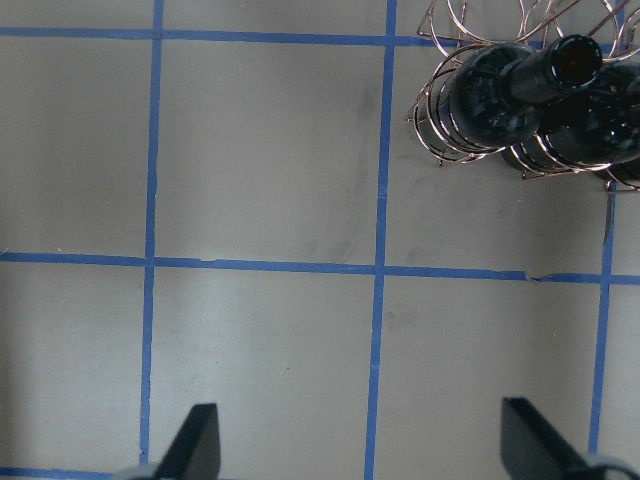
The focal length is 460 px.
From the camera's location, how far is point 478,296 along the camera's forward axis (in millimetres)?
487

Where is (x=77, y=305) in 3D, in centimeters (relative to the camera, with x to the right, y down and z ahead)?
(-26.7, 7.4, 49.6)

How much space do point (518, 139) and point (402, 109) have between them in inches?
6.96

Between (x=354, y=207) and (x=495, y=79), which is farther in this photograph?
(x=354, y=207)

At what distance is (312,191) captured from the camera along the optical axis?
486mm

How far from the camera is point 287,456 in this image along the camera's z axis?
1.637 feet

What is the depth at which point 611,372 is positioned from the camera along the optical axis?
1.602 ft

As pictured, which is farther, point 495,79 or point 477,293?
point 477,293

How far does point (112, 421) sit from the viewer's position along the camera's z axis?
0.500m

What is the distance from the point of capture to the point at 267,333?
1.619ft

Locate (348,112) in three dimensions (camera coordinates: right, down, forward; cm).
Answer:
(2.3, -13.0, 48.1)

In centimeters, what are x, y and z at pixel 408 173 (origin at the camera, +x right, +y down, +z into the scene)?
(8.6, -6.6, 48.3)

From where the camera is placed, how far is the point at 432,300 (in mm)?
489

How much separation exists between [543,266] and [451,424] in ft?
0.637

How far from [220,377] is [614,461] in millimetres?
433

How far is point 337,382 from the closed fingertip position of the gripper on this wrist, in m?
0.348

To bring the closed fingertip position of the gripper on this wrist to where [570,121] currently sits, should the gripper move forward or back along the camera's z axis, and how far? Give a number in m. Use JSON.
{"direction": "forward", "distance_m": 0.173}

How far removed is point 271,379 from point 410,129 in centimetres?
30.3

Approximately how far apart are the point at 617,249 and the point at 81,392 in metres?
0.592

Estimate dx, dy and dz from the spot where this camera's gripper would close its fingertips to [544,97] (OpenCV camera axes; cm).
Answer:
(11.2, -13.8, 9.9)

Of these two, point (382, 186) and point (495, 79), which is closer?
point (495, 79)

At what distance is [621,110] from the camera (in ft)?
1.009

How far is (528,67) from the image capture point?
0.830 ft

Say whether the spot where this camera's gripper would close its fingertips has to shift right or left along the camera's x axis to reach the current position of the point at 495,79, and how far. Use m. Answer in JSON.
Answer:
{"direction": "right", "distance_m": 0.099}

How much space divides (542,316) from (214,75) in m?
0.427
